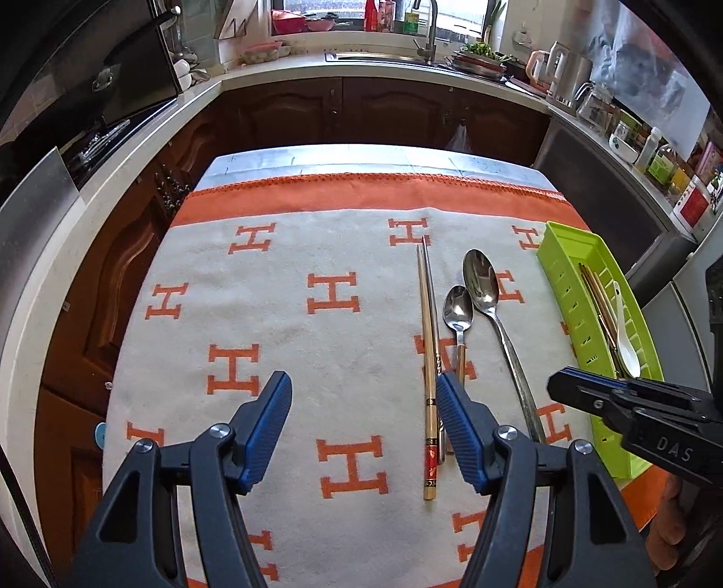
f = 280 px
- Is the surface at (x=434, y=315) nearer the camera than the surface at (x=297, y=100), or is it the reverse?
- The surface at (x=434, y=315) sits closer.
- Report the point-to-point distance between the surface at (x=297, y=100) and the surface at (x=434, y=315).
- Just about 0.747 meters.
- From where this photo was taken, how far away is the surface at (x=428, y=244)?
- 0.290 meters from the camera.
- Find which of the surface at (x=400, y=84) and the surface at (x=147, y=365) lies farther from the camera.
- The surface at (x=400, y=84), by depth.
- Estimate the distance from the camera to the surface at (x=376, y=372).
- Depth: 0.210 meters.
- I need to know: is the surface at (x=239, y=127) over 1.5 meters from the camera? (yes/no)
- no
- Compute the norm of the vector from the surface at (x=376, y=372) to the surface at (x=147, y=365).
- About 0.207 meters apart.
